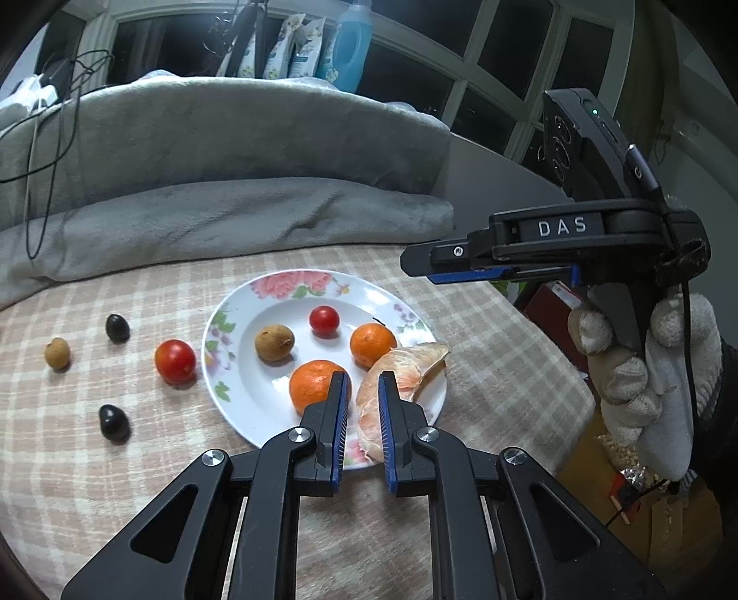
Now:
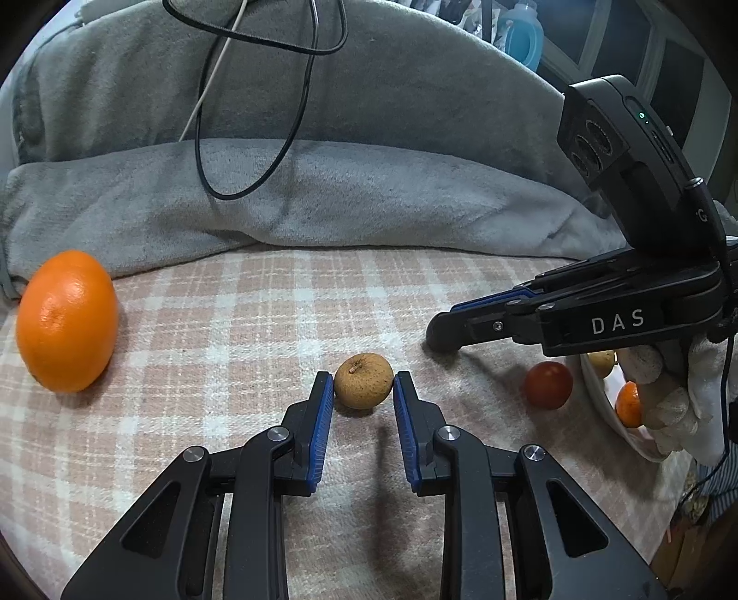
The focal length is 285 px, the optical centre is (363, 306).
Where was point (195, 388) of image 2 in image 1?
[14, 361]
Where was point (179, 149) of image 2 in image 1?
[20, 230]
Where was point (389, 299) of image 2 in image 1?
[103, 306]
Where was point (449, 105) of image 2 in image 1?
[160, 146]
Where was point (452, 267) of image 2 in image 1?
[164, 277]
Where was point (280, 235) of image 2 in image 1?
[61, 275]
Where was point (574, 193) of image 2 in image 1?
[352, 176]
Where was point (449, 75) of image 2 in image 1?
[154, 124]
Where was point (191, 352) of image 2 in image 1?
[16, 344]
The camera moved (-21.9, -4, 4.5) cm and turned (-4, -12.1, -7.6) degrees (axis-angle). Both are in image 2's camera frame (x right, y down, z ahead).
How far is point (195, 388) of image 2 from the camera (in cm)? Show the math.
Match in image 1: (14, 361)
Lens distortion: too large to triangulate
Depth ≈ 11.6 cm
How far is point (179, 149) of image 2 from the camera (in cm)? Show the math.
Match in image 1: (20, 230)
Lens distortion: too large to triangulate
Depth ≈ 14.5 cm
